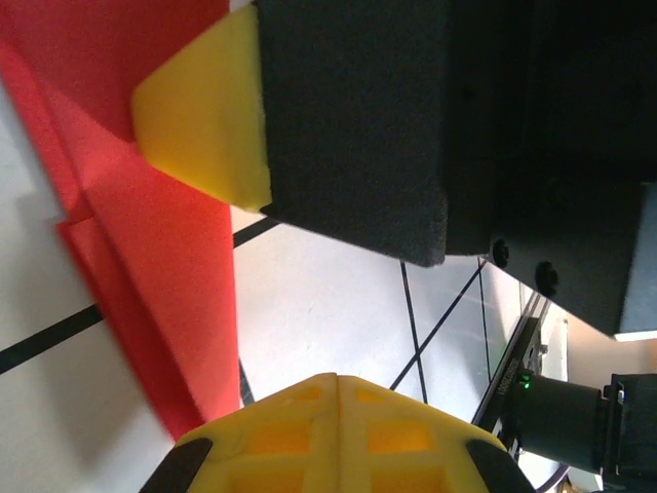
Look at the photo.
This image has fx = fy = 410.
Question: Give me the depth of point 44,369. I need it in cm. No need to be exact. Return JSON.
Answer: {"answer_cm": 8}

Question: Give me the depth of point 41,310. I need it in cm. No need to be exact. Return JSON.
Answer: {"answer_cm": 8}

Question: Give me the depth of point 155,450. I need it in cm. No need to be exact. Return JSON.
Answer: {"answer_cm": 10}

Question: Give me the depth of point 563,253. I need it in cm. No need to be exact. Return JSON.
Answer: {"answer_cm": 7}

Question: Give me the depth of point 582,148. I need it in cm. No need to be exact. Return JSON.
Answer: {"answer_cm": 6}

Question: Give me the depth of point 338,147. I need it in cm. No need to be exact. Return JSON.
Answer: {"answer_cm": 7}

